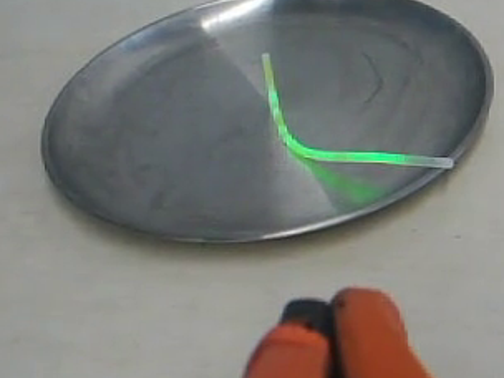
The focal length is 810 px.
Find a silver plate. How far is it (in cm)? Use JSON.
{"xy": [159, 140], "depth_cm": 46.3}
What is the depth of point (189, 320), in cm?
35.2
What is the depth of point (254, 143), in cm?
45.1
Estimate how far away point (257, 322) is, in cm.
34.6
